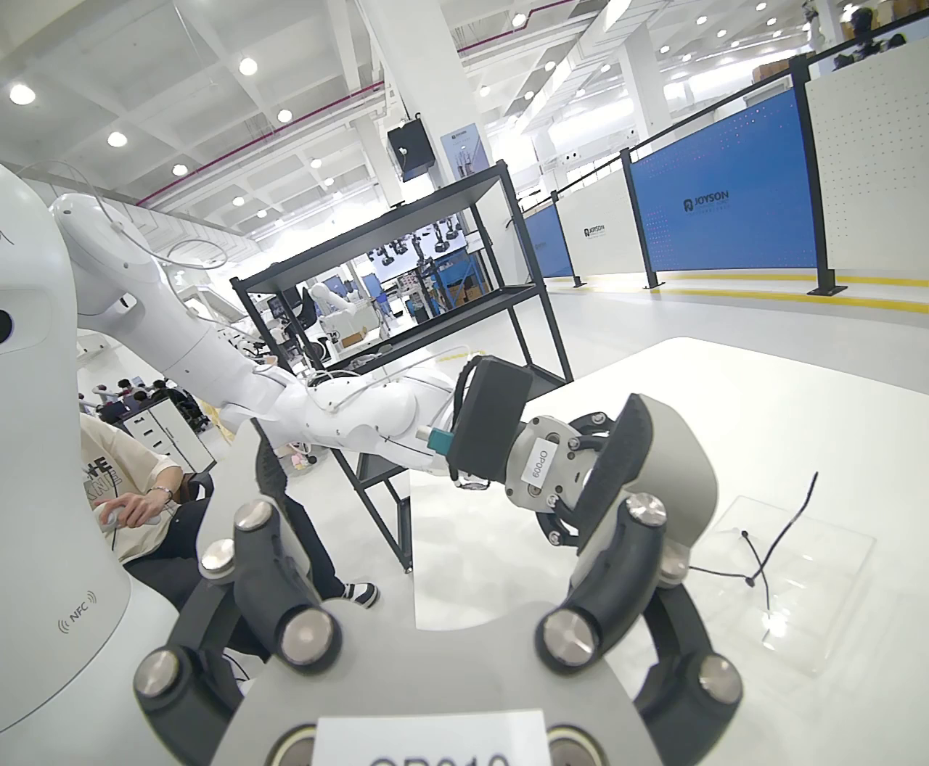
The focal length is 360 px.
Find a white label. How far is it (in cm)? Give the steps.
Pixel: (511, 738)
Edges: (316, 738), (546, 738)
Size in the image = 546 - 316 = 230 px
True size ≈ 3.1 cm
Depth = focal length · true size / size in the image = 360 · 3.1 / 230 = 4.9 cm
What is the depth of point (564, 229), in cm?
269.9
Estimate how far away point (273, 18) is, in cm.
300.2
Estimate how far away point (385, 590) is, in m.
1.05
